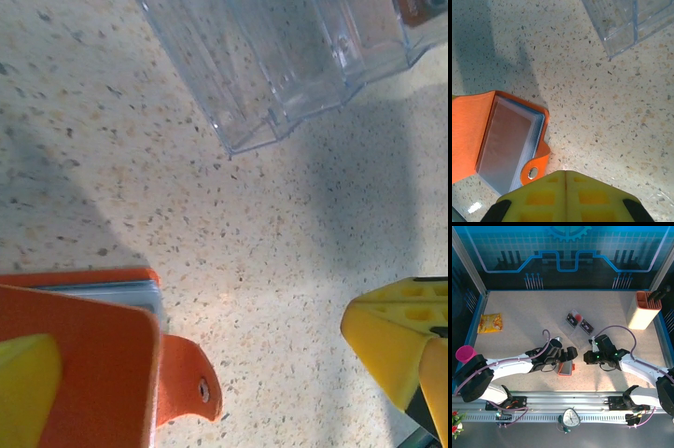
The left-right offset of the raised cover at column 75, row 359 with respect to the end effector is 1.6in left.
